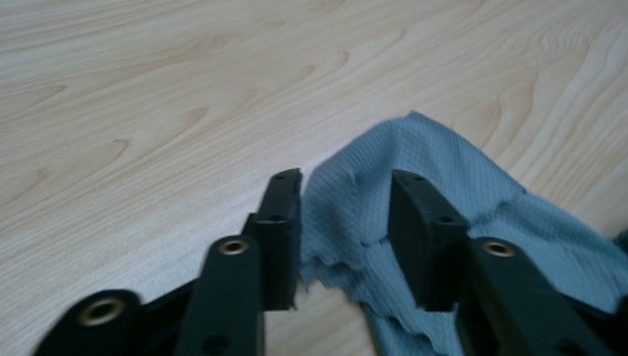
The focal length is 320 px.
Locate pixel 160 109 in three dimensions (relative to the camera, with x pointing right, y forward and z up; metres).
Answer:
(-0.097, 0.203, 0.044)

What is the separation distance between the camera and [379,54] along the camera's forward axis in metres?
0.254

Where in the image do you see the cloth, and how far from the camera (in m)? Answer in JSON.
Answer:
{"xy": [445, 171], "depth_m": 0.178}

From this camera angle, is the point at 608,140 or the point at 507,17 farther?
the point at 507,17

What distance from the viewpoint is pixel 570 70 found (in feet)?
0.873

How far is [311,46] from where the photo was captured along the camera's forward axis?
9.85 inches

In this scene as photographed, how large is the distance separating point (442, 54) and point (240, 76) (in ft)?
0.534

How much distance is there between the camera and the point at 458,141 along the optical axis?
0.186 meters

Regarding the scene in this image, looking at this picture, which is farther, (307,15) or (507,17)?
(507,17)

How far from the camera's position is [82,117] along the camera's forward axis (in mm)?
194

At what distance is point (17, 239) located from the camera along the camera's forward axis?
152mm

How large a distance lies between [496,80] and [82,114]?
0.959 feet

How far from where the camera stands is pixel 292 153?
0.194 m

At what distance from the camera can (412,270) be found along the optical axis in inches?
3.31

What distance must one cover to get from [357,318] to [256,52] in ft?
0.638

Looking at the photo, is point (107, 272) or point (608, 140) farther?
point (608, 140)

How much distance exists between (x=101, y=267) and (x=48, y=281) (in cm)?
2.2

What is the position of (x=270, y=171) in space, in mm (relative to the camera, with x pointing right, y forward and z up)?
(-25, 186, 4)
